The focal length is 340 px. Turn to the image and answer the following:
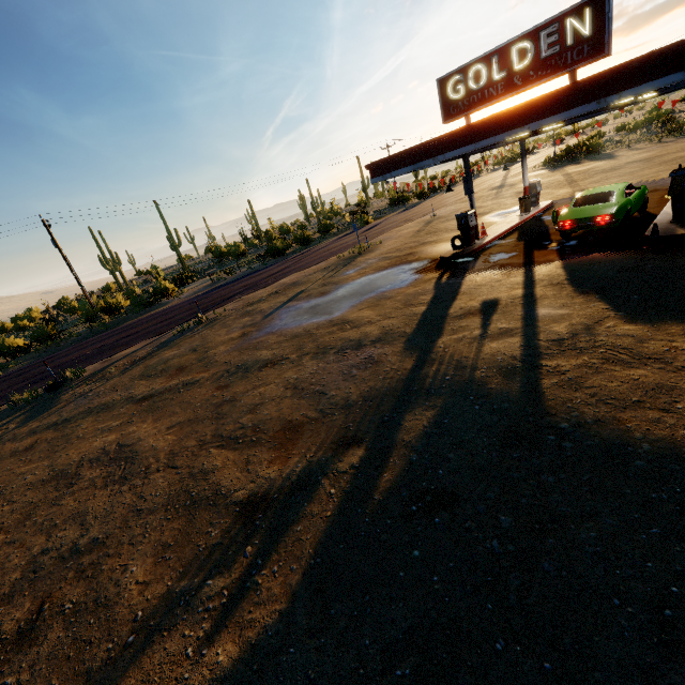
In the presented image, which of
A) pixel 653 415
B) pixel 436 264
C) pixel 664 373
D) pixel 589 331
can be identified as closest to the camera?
pixel 653 415

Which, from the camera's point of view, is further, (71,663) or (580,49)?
(580,49)

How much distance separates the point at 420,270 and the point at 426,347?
7.85 m

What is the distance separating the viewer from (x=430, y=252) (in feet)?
58.8

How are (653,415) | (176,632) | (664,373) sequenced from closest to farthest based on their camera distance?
(176,632)
(653,415)
(664,373)

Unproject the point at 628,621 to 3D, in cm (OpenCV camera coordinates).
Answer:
(243, 237, 291)

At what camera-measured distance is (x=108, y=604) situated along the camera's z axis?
4562 millimetres

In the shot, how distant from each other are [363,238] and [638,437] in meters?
26.2

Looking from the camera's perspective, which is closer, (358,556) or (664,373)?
(358,556)

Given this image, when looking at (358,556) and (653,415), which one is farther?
(653,415)

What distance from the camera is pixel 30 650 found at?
169 inches

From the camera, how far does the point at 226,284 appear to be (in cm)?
2770

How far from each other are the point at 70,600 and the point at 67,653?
2.65 feet

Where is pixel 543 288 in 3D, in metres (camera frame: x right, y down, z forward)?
(5.60, -1.51, 9.56)

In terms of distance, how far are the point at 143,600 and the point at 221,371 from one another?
7006 millimetres

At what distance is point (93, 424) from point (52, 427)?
1.85 metres

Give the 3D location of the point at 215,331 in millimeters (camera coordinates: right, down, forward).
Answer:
(-5708, -506, 15414)

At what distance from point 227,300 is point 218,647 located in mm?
18940

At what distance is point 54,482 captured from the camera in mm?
7750

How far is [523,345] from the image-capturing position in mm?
7168

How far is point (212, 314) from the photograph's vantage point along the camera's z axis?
18.6 meters

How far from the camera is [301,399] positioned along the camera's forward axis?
7918 mm

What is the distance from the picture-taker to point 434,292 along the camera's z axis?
469 inches
